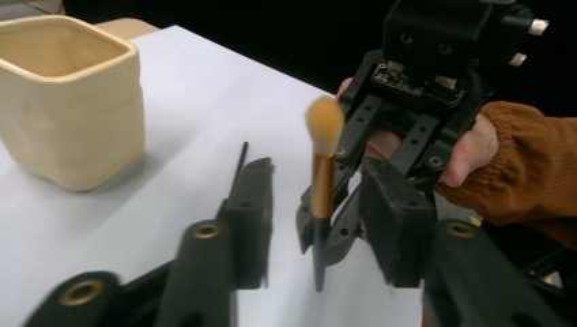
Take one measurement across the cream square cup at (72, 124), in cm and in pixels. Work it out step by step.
True span ≈ 13.7 cm
Opposite edges: (72, 18), (72, 190)
Span in pixels = 190 - 18 = 172 px
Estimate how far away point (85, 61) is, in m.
0.25
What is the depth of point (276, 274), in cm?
24.5
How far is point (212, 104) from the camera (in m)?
0.39
